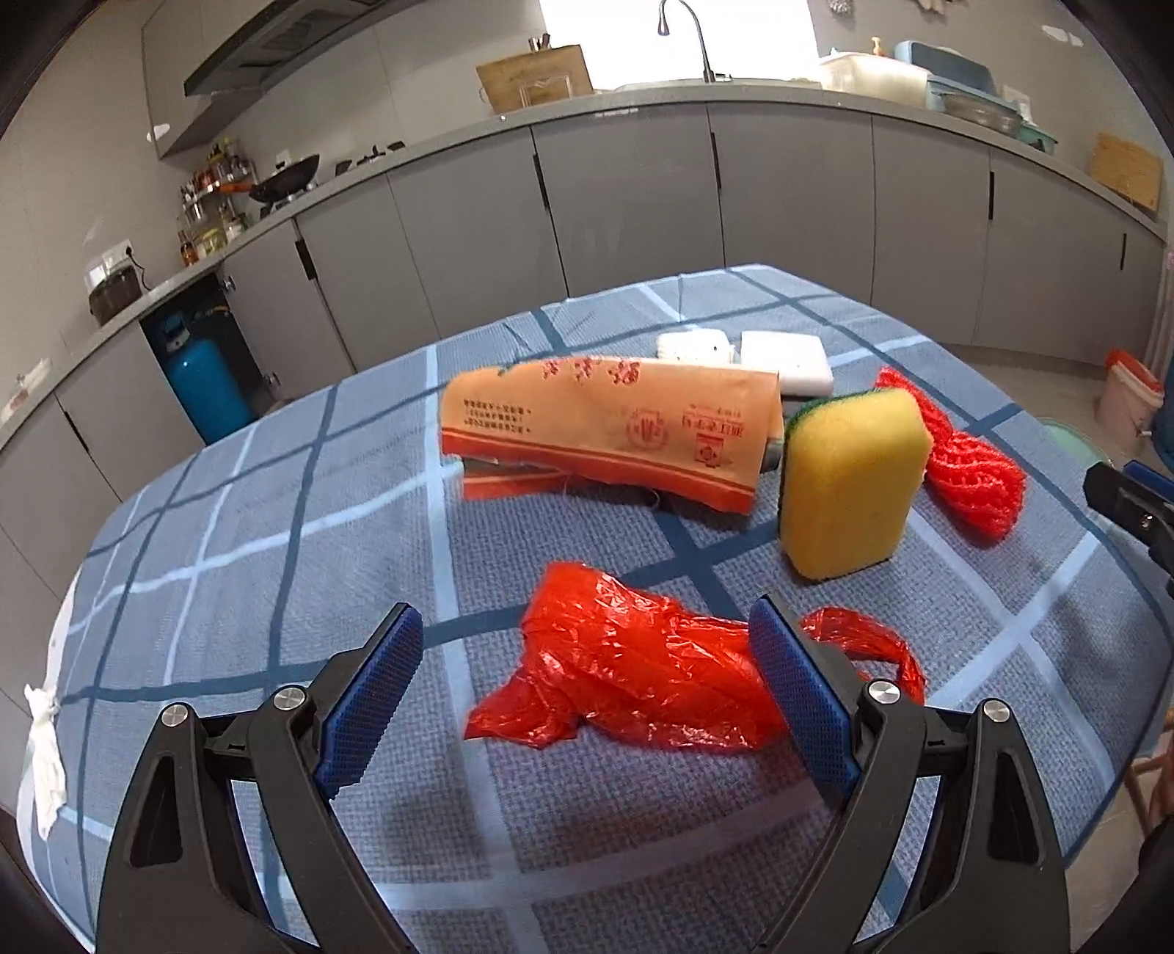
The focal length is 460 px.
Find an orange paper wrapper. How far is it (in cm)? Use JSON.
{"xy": [610, 432], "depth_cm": 19.5}
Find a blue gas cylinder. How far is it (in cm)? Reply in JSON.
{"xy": [201, 373], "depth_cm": 123.0}
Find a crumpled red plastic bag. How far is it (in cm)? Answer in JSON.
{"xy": [646, 661], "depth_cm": 11.8}
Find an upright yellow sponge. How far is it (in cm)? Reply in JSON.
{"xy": [847, 485], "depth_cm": 12.9}
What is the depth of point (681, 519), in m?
0.204
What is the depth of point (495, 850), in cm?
10.7
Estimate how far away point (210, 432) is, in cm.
130.9
